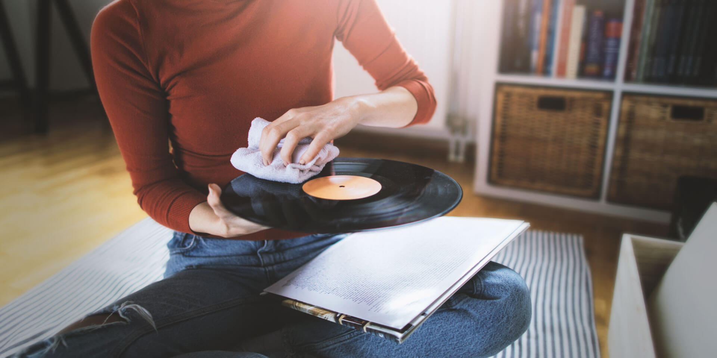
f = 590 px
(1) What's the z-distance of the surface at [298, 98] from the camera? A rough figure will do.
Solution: 936 mm
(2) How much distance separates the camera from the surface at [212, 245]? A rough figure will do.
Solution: 934 mm
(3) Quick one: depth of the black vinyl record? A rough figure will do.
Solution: 682 mm
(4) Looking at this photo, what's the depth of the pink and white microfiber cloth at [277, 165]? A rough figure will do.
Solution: 761 mm
